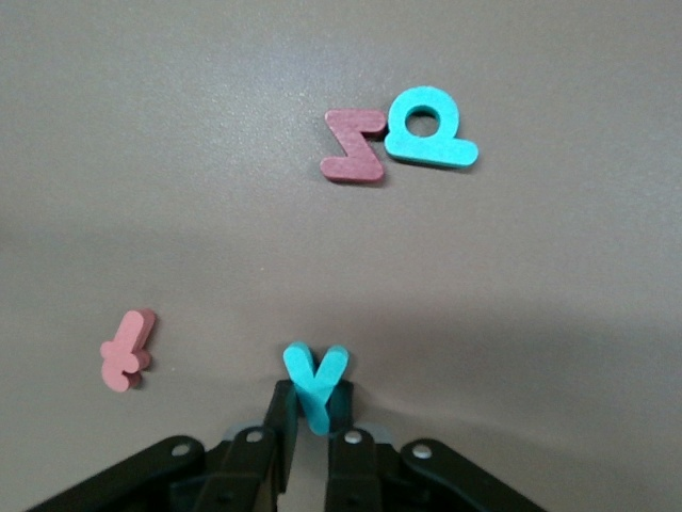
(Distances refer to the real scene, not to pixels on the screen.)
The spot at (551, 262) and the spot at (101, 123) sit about 7.1 in from each other.
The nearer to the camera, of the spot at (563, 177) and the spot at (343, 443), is the spot at (343, 443).
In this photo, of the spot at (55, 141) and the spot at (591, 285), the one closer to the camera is the spot at (591, 285).
